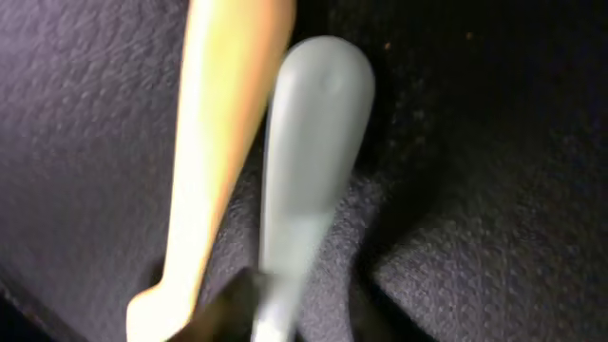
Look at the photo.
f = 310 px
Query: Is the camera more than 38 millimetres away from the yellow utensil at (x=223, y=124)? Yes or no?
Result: yes
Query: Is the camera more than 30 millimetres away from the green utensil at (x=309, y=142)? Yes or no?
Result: yes
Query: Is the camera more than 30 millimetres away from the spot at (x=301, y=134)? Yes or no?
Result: yes
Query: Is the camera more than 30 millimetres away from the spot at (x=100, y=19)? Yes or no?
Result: yes
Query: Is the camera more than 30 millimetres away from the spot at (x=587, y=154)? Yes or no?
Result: yes
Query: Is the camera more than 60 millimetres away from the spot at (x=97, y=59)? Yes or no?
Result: yes
